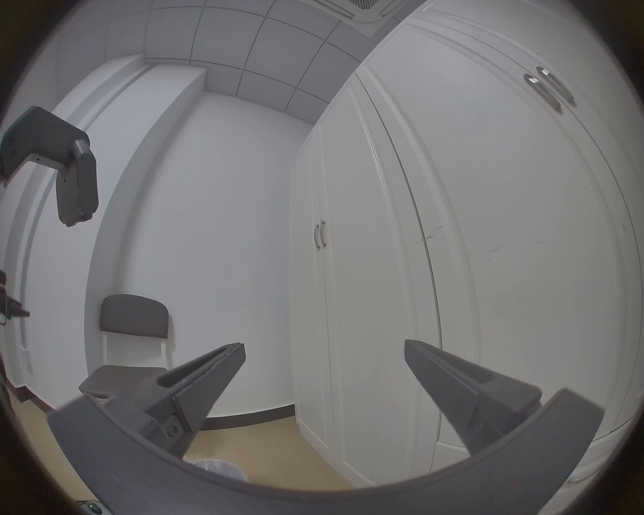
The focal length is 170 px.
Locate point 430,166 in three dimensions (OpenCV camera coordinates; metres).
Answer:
(0.241, -0.205, 0.321)

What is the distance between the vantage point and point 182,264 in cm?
86.6

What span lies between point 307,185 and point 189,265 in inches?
33.19

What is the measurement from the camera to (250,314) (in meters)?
1.02

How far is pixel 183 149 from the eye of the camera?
3.270ft

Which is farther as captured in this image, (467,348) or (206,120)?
(206,120)

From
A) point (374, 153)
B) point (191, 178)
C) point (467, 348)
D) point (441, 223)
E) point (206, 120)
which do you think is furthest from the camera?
point (206, 120)

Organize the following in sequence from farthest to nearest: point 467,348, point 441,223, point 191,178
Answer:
point 191,178
point 441,223
point 467,348

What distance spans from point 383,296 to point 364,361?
0.653 feet

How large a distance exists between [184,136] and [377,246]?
1719 mm

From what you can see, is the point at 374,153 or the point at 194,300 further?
the point at 194,300

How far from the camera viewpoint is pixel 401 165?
0.39 meters

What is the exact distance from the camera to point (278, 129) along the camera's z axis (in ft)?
5.13

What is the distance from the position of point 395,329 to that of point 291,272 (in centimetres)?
65.5

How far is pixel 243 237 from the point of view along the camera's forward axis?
1.12m

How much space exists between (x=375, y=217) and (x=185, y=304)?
1076mm

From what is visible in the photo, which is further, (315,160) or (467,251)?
(315,160)

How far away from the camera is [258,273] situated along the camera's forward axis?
111.5 cm

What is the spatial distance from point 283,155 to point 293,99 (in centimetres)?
86.6

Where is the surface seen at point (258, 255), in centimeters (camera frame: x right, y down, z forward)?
(-43.8, -2.1, 114.3)

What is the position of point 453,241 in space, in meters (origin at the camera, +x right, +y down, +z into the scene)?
(0.247, -0.031, 0.276)

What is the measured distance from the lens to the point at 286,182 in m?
1.43

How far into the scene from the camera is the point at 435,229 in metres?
0.31
